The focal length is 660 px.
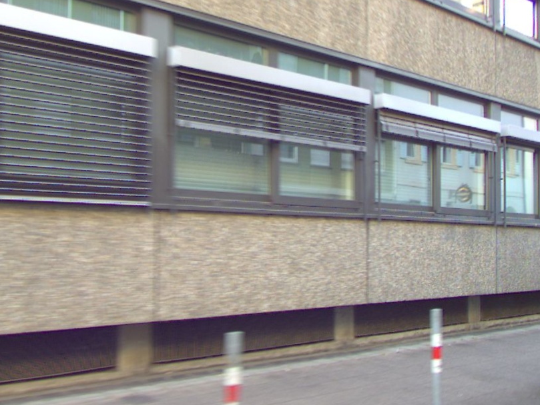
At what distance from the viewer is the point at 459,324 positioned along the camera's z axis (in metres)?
11.1

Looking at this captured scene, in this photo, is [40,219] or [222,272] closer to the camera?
[40,219]

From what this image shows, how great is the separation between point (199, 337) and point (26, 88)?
3259 millimetres

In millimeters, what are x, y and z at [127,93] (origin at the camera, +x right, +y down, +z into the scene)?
(-1425, -1049, 6525)

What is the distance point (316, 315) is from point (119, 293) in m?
3.32

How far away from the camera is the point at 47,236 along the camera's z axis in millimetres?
5555

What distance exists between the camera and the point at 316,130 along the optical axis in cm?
847

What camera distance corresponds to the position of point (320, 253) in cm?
824

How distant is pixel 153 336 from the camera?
6.87 meters

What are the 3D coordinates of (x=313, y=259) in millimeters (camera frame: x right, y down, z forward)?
(495, 661, 8110)

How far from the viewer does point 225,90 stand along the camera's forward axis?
23.0 feet

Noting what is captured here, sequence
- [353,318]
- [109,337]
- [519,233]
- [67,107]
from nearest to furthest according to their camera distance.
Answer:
1. [67,107]
2. [109,337]
3. [353,318]
4. [519,233]

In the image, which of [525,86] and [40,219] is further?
[525,86]

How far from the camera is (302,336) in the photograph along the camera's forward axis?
334 inches

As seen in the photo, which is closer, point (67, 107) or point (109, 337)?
point (67, 107)

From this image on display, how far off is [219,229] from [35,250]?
215 cm

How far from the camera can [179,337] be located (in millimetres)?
7062

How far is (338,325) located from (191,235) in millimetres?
3065

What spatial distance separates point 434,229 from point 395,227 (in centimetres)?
96

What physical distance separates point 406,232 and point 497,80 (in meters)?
3.42

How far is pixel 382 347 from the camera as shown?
910cm

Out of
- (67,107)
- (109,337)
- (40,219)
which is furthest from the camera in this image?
(109,337)

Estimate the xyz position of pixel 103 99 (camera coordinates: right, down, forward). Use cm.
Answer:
(-154, -92, 600)
